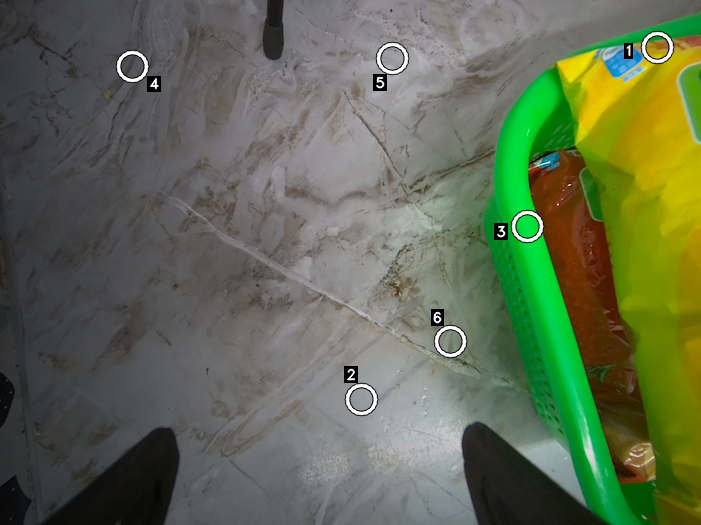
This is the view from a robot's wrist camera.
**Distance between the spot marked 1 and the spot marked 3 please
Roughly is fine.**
9 cm.

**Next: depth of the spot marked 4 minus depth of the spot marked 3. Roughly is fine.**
10 cm.

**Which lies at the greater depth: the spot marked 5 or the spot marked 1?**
The spot marked 5.

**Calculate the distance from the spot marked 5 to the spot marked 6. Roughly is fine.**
23 cm.

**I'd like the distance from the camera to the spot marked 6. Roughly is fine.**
25 cm.

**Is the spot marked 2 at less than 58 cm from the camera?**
Yes.

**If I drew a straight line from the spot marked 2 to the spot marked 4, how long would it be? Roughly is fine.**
34 cm.

